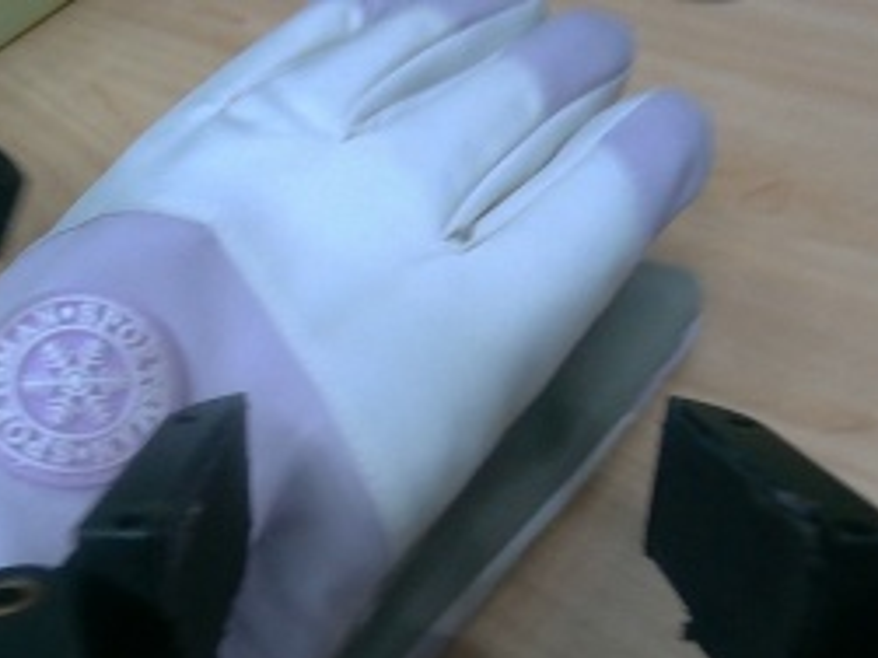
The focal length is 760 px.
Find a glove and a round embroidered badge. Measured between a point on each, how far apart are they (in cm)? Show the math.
Glove: at (348, 253), depth ≈ 11.9 cm
Round embroidered badge: at (75, 393), depth ≈ 10.7 cm
Offset in the image plane ≈ 4.4 cm
Depth offset = 11.9 - 10.7 = 1.2 cm
Straight-line distance = √(offset in the image plane² + depth offset²) = √(4.4² + 1.2²) = 4.6 cm
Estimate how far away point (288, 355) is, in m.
0.11
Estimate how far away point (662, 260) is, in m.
0.20
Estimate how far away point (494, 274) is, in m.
0.12
